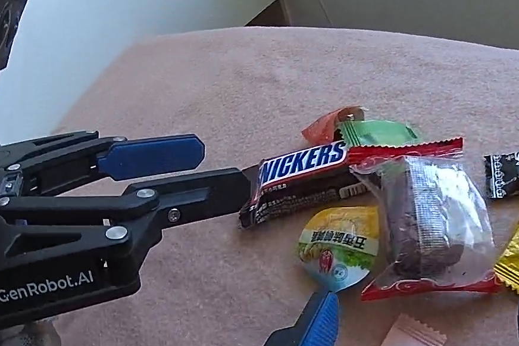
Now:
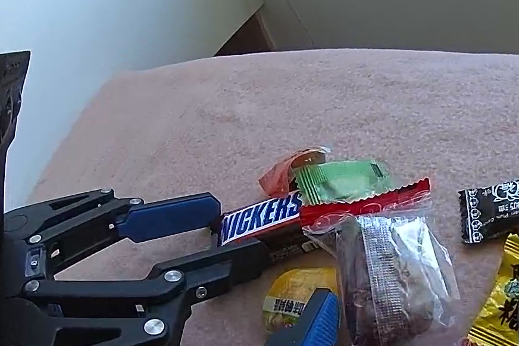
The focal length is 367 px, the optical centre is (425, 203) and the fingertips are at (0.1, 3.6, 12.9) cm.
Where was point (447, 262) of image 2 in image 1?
[481, 202]
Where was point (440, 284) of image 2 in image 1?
[474, 217]
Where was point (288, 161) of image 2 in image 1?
[332, 114]
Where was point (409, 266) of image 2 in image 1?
[449, 199]
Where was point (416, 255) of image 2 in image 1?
[454, 192]
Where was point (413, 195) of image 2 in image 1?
[449, 150]
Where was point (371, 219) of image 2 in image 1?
[416, 159]
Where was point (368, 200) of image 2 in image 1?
[411, 147]
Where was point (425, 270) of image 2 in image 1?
[462, 204]
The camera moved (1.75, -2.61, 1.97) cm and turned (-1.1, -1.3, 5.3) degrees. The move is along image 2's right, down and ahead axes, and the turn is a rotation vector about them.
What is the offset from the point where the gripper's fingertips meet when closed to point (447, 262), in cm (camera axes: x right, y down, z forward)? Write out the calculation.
Same point in image 1: (481, 202)
Lens distortion: small
With the camera's turn undone = (481, 202) rotated by (1.1, 1.3, -5.3) degrees = (489, 189)
Shift in y = 189 - 262 = -73 px
Pixels from centre = 189 - 203 = -14 px
Depth = (focal length * move down - pixels from centre * move ahead) / shift = (367 * (-2.61) - (-14) * 1.97) / (-73) = (-957.87 - (-27.58)) / (-73) = -930.29 / (-73) = 12.7 cm
Right of the camera = (x - centre x) * depth / focal length = (447 - 425) * 12.7 / 367 = 0.8 cm
Down from the camera = (y - centre y) * depth / focal length = (262 - 203) * 12.7 / 367 = 2.0 cm
From the fingertips = (right, down, depth) - fingertips = (0.8, 2.0, 12.7) - (0.1, 3.6, 12.9) = (0.7, -1.6, -0.2) cm
If I closed now, would that point be between the fingertips? maybe
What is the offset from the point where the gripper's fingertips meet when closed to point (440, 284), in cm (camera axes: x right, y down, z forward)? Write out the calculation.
Same point in image 1: (474, 217)
Lens distortion: small
With the camera's turn undone = (474, 217) rotated by (1.1, 1.3, -5.3) degrees = (483, 205)
Shift in y = 205 - 284 = -79 px
Pixels from centre = 205 - 203 = 2 px
Depth = (focal length * move down - pixels from centre * move ahead) / shift = (367 * (-2.61) - 2 * 1.97) / (-79) = (-957.87 - 3.94) / (-79) = -961.81 / (-79) = 12.2 cm
Right of the camera = (x - centre x) * depth / focal length = (440 - 425) * 12.2 / 367 = 0.5 cm
Down from the camera = (y - centre y) * depth / focal length = (284 - 203) * 12.2 / 367 = 2.7 cm
From the fingertips = (right, down, depth) - fingertips = (0.5, 2.7, 12.2) - (0.1, 3.6, 12.9) = (0.4, -0.9, -0.7) cm
If I closed now, would that point be between the fingertips? maybe
